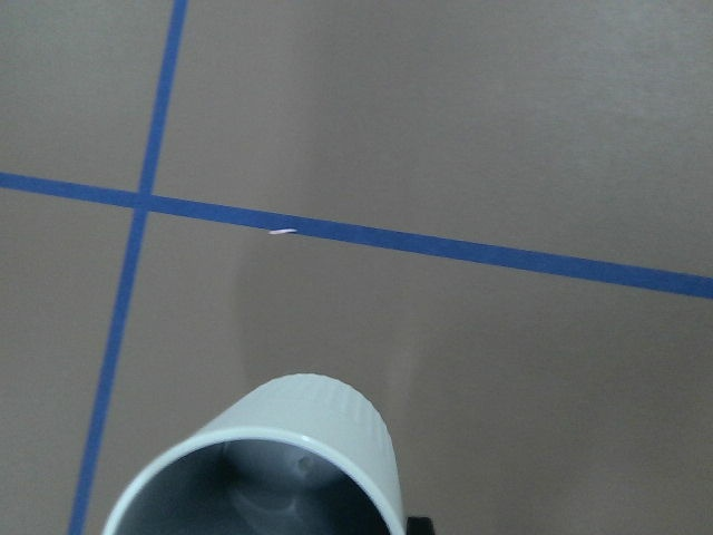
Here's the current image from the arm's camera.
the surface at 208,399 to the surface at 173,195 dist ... 12.5 cm
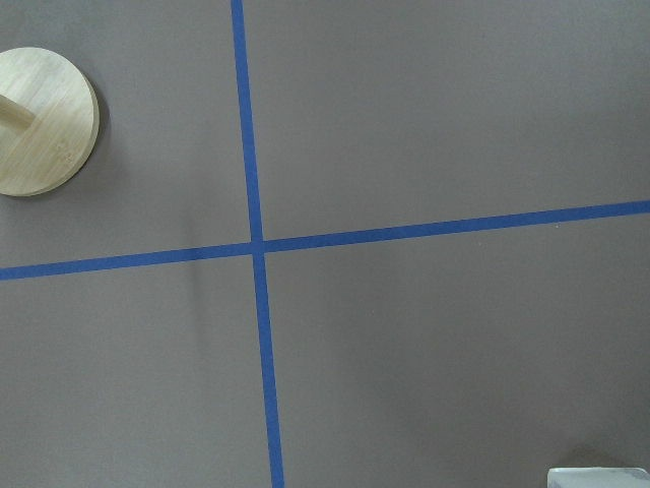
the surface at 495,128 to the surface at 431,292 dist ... 14.3 cm
